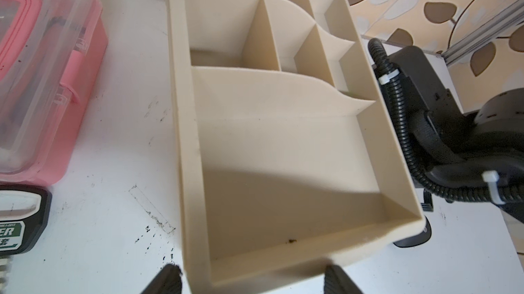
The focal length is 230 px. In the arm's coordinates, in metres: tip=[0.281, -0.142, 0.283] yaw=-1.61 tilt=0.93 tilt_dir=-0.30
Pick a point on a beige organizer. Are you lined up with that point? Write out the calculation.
Beige organizer: at (306, 106)
Going straight down, the gripper lands at: (253, 276)
Gap right in the picture ≈ 0.044 m
Gap up in the picture ≈ 0.097 m
Picture right, in the arm's axes = (cos(yaw), sin(yaw)) = (cos(-1.61), sin(-1.61)) = (-0.039, -0.999)
Picture up, in the arm's axes = (-sin(yaw), cos(yaw)) = (0.999, -0.039)
Move = gap right × picture right + gap up × picture up = 0.044 × (-0.039, -0.999) + 0.097 × (0.999, -0.039) = (0.095, -0.048) m
Target = tip + move = (0.281, -0.142) + (0.095, -0.048) = (0.376, -0.190) m
Distance to move = √(0.095² + (-0.048)²) = 0.106 m
Lined up (within 0.02 m)? 0.106 ≥ 0.02, so no
